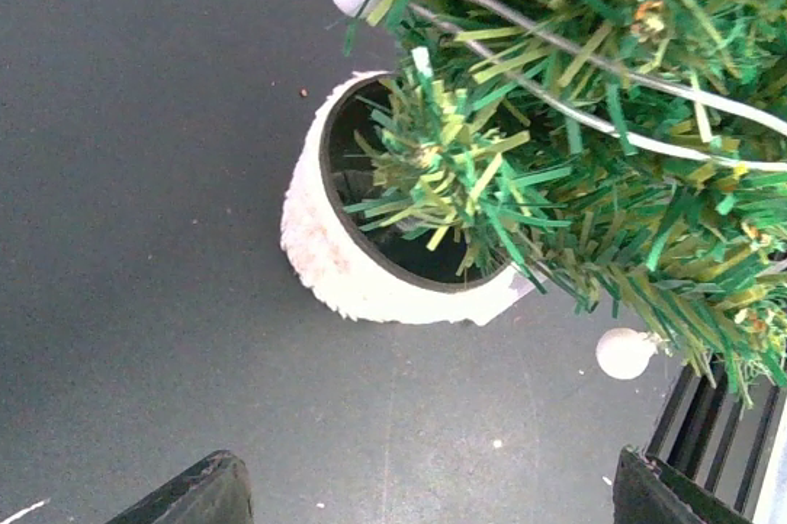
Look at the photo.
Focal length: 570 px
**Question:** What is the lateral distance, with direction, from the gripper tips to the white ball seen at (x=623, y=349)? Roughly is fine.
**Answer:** right by 55 mm

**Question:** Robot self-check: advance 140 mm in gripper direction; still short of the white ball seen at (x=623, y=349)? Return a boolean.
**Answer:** false

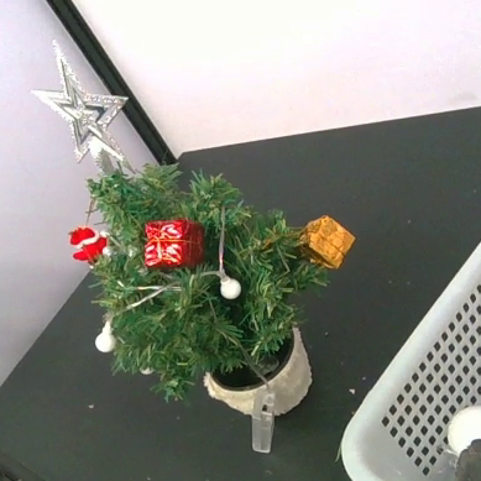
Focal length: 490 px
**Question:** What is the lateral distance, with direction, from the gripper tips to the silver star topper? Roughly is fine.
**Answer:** left by 94 mm

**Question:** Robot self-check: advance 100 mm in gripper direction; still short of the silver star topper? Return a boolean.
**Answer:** true

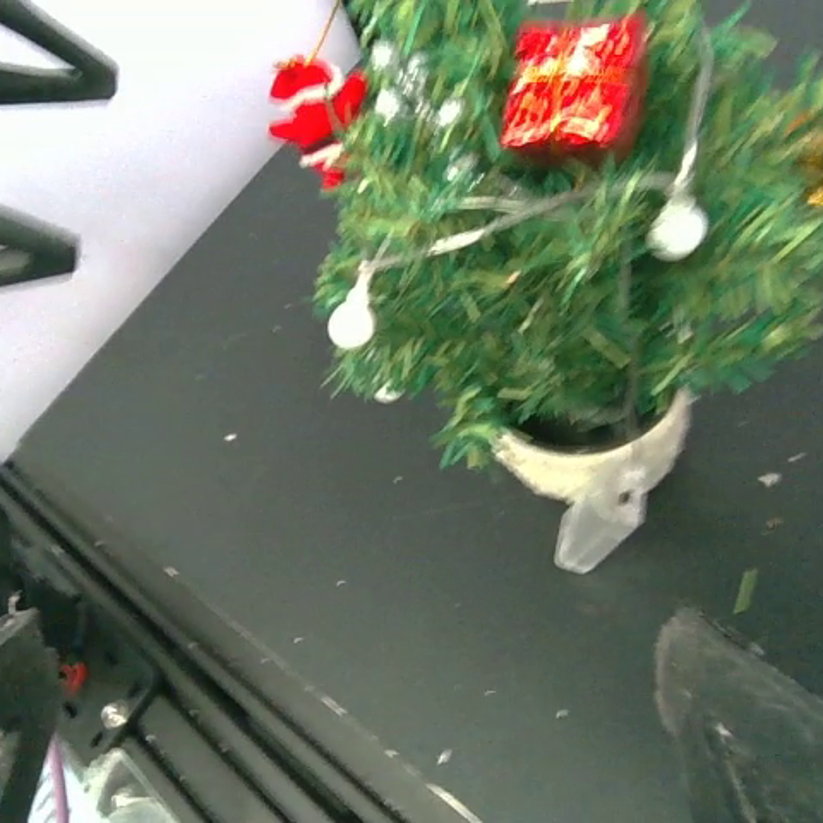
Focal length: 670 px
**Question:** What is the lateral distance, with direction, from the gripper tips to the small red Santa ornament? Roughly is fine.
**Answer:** left by 14 mm

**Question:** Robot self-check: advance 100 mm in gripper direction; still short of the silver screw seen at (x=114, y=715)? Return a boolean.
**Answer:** true

